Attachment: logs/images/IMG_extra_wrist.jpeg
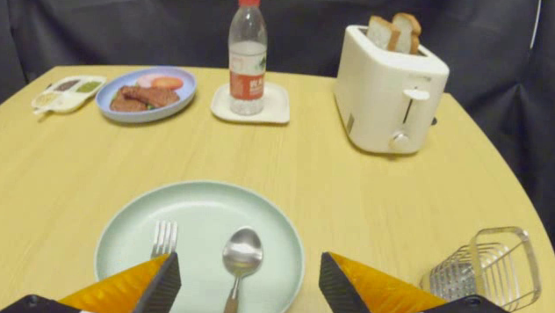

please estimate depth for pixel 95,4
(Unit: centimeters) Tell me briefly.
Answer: Roughly 58.0 cm from the viewpoint.
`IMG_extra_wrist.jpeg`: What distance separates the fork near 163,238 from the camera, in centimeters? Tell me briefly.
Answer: 27.3 cm.
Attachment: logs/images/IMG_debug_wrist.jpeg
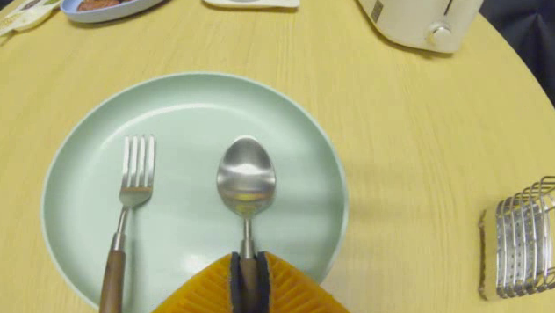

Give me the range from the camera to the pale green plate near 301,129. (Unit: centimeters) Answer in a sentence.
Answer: That's 20.5 cm.
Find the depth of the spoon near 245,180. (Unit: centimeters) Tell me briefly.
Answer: Roughly 17.8 cm.
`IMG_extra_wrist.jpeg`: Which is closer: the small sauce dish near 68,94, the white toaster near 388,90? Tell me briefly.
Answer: Should be the white toaster.
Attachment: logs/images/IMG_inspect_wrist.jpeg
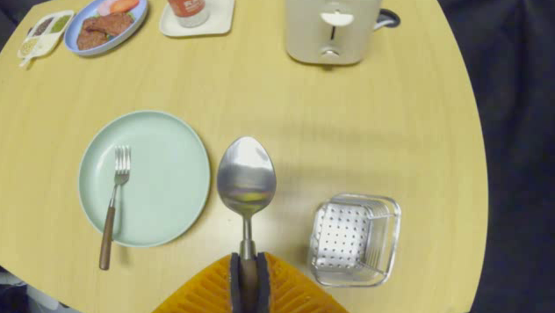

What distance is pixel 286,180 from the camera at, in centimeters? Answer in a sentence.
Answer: It's roughly 36.9 cm from the lens.
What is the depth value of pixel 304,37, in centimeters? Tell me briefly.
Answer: Approximately 34.7 cm.
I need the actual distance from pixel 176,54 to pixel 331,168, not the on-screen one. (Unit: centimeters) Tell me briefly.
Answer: approx 32.7 cm
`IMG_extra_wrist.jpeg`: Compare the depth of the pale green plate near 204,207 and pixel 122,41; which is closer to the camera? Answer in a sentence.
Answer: It's the pale green plate near 204,207.
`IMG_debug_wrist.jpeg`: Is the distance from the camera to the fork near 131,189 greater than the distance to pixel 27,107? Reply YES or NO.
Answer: NO.
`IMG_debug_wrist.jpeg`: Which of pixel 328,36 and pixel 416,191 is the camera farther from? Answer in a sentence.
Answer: That would be pixel 328,36.
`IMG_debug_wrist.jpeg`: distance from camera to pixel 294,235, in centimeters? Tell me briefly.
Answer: Roughly 17.5 cm.
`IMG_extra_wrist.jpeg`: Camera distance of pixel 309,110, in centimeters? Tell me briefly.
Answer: 51.5 cm or so.
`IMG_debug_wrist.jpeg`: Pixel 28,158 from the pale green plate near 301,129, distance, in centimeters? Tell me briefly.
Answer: ~24.4 cm
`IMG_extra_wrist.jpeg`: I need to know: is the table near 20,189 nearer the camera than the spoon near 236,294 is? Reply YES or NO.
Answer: NO.
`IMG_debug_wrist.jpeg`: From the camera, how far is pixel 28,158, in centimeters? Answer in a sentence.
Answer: I'd estimate 18.1 cm.
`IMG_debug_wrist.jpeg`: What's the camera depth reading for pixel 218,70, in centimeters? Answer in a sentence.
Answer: It's about 25.7 cm away.
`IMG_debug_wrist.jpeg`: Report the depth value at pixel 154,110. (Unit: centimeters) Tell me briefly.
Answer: Maybe 21.0 cm.
